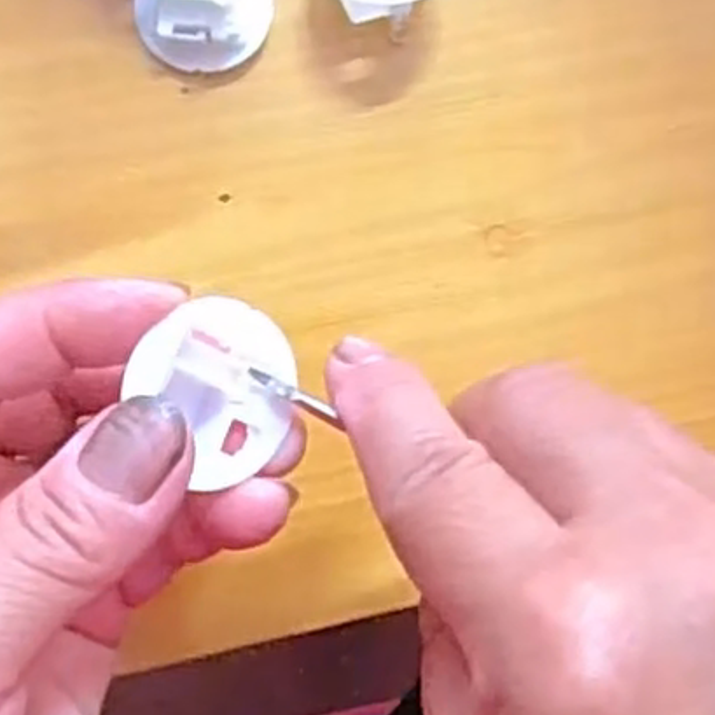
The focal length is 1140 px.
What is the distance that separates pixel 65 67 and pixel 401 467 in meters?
0.144

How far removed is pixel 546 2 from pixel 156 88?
10.1 centimetres

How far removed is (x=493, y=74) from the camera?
0.284 meters

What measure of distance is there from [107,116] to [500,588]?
0.162 m

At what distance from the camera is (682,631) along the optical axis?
15.9 cm

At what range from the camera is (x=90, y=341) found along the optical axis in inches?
7.55

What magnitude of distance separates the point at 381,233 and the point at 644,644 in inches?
5.80

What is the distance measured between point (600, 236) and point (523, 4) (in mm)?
62

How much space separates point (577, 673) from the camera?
6.13 inches

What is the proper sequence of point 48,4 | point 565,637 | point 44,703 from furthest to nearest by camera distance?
1. point 48,4
2. point 44,703
3. point 565,637

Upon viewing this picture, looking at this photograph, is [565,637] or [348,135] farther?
[348,135]

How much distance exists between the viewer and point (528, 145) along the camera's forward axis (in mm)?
285

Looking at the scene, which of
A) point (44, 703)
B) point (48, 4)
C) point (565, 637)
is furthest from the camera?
point (48, 4)

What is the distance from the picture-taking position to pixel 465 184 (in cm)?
28.4

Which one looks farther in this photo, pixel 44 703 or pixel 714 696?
pixel 44 703

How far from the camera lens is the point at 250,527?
0.207 meters

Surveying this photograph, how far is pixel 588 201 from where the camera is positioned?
286mm

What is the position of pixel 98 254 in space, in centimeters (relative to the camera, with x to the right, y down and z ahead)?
(-6.2, -2.5, 27.2)

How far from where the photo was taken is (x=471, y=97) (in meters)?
0.284

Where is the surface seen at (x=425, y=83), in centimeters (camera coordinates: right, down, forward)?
(1.7, -6.9, 28.2)

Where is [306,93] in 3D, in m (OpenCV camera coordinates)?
(-0.013, -0.065, 0.279)

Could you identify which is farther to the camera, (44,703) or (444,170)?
(444,170)
